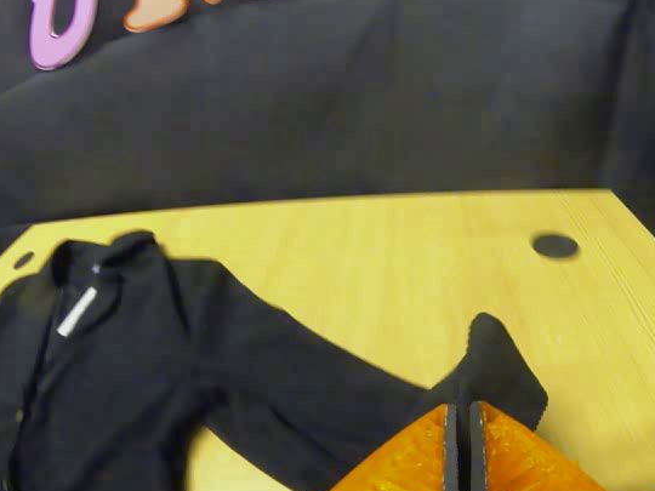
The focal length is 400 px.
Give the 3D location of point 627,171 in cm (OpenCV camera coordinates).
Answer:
(47.0, -15.2, 50.5)

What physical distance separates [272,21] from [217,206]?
1.047 feet

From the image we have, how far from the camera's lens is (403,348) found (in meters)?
0.293

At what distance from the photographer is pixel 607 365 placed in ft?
0.759

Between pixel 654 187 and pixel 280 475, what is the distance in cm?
72.0

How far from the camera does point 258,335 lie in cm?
32.3

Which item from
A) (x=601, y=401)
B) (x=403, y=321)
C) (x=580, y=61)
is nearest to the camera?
(x=601, y=401)

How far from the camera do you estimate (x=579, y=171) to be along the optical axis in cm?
51.9

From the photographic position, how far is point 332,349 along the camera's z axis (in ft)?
0.981

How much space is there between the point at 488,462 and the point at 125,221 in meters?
0.688

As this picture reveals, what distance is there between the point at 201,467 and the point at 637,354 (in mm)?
344

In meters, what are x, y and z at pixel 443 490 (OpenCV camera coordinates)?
(0.022, 0.065, 0.074)

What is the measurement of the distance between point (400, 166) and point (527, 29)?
0.296 m

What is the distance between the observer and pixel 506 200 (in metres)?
0.485

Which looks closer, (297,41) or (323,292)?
(323,292)

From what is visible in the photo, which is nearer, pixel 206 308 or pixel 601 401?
pixel 601 401

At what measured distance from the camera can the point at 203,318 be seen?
338 millimetres

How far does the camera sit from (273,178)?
2.011ft

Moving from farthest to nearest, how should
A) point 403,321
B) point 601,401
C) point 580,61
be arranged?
point 580,61 → point 403,321 → point 601,401

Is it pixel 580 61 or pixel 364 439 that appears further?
pixel 580 61

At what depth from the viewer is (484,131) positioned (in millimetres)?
521

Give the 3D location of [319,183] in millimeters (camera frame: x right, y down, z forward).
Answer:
(-15, -107, 608)

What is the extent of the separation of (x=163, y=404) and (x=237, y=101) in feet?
1.577
